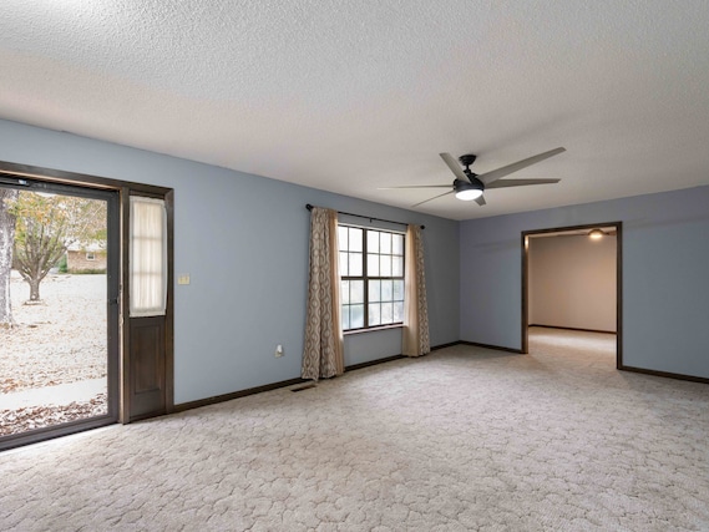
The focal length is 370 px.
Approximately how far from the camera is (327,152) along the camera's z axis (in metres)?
3.56

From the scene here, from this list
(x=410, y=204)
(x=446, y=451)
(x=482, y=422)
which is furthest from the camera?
(x=410, y=204)

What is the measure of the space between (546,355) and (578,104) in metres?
4.99

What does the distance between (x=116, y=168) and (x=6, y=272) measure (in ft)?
4.00

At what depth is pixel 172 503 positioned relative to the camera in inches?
87.1

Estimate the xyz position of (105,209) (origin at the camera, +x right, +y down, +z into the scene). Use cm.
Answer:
(-233, -52, 343)

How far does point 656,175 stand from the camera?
14.2ft

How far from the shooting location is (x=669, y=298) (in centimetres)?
504

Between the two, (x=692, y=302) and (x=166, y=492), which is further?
(x=692, y=302)

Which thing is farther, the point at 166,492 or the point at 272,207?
the point at 272,207

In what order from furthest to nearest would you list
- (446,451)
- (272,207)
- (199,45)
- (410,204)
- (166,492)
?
(410,204), (272,207), (446,451), (166,492), (199,45)

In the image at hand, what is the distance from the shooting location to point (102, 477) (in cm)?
248

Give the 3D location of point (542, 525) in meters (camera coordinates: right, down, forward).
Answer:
(1.04, 1.43, 2.06)

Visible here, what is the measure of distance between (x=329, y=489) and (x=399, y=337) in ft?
12.8

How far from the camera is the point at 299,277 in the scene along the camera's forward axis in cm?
477

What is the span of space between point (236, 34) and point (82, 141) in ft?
7.24

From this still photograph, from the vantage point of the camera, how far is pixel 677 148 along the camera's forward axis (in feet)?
11.4

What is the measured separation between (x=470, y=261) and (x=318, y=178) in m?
4.05

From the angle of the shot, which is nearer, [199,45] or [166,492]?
[199,45]

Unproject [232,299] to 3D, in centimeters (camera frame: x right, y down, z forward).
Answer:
(-136, 37, 409)

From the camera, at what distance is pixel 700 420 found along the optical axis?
3531mm

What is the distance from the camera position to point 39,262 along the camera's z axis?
3193mm

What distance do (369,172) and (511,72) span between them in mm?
2169
